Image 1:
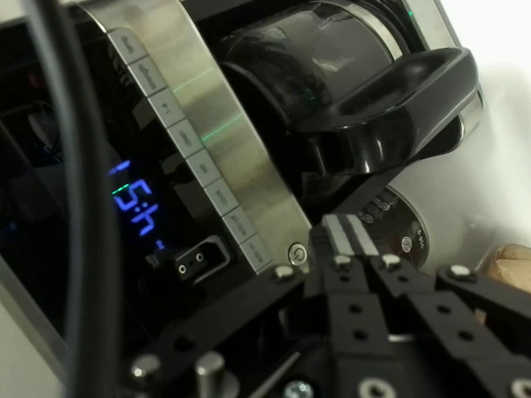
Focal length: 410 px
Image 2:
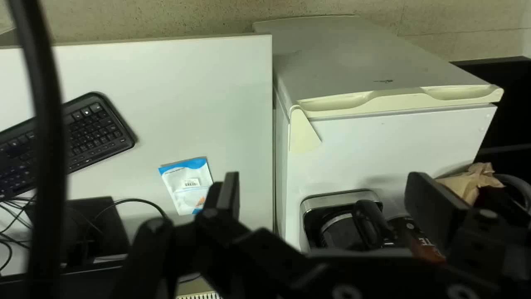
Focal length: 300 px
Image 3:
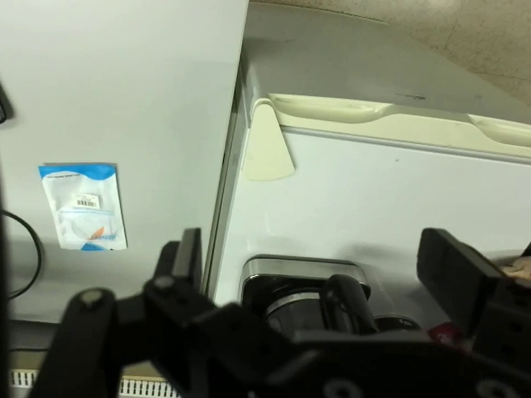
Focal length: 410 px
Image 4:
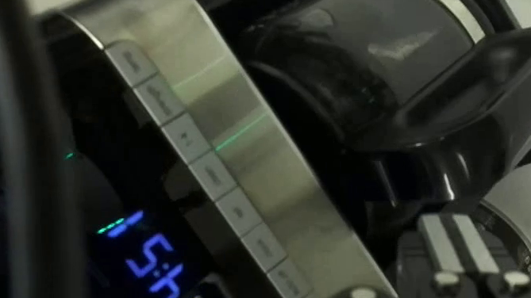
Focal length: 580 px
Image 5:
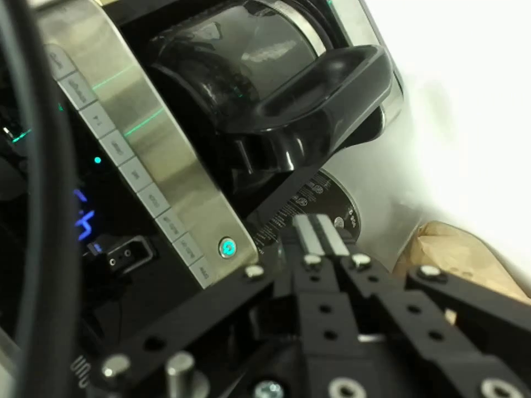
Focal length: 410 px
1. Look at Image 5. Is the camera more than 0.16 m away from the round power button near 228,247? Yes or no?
yes
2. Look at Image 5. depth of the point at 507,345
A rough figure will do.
around 0.11 m
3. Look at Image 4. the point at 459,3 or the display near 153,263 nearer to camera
the display near 153,263
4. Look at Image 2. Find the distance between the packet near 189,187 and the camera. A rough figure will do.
around 0.92 m
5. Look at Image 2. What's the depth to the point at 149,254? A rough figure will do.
around 0.09 m
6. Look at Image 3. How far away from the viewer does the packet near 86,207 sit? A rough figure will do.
around 0.77 m
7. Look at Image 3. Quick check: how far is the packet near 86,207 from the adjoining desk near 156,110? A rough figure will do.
around 0.26 m
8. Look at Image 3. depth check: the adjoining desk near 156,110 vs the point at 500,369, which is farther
the adjoining desk near 156,110
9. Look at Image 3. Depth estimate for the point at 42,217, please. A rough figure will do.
around 0.78 m
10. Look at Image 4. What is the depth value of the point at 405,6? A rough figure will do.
around 0.33 m
